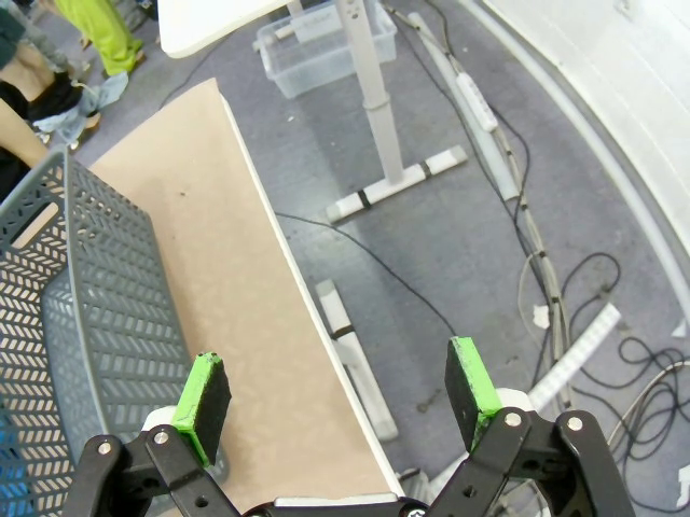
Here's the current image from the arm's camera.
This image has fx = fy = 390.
please estimate depth for the spot at (139,290)
Give it in cm. Just the number. -> 28.5
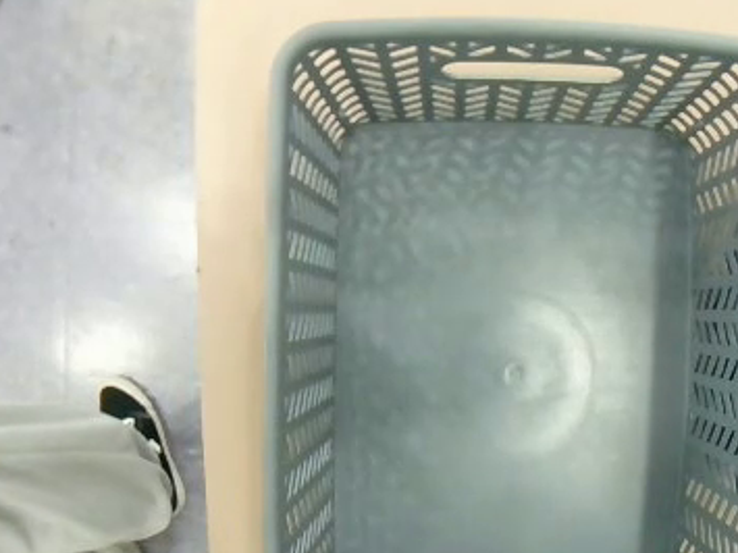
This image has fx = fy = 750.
please estimate depth for the spot at (691,181)
Give it in cm. Just the number. -> 39.7
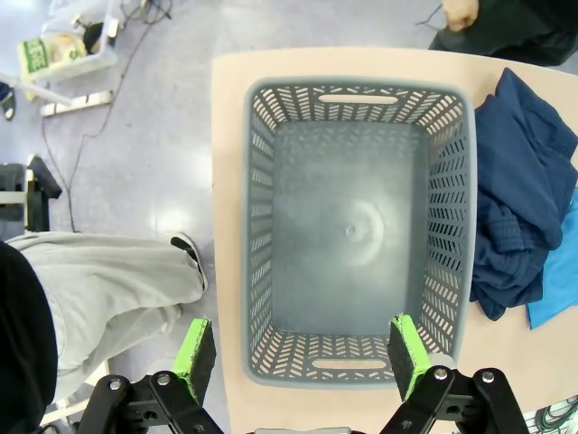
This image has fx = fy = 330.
please estimate depth for the spot at (307,341)
Give it in cm. Just the number. -> 39.7
